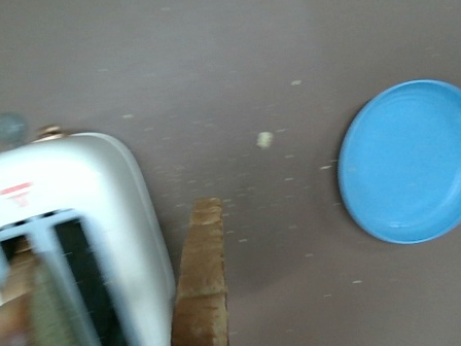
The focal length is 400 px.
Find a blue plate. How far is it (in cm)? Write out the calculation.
Pixel: (415, 160)
Endpoints: (415, 80), (415, 242)
Apparent size = 242 - 80 = 162 px
Actual size ≈ 19.8 cm
Depth = focal length · actual size / apparent size = 400 · 19.8 / 162 = 48.9 cm
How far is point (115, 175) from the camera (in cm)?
32.7
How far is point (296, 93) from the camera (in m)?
0.47
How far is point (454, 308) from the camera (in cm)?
55.8
